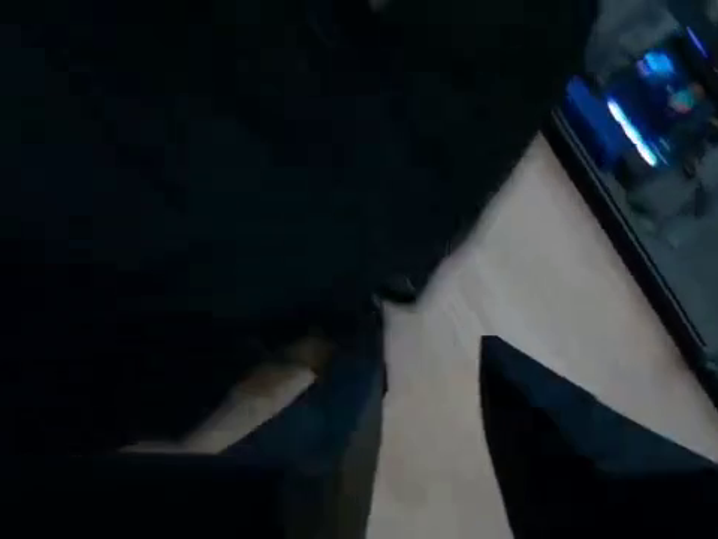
> The point at column 663, row 189 — depth (cm)?
about 247.4 cm
> Distance of the point at column 347, row 427 from the lens (cm)?
about 6.4 cm
> Range to the point at column 500, row 223 (cm)?
about 42.3 cm
> If I'm looking through this camera, how far away is the point at column 419, row 428 (cm)?
about 31.0 cm
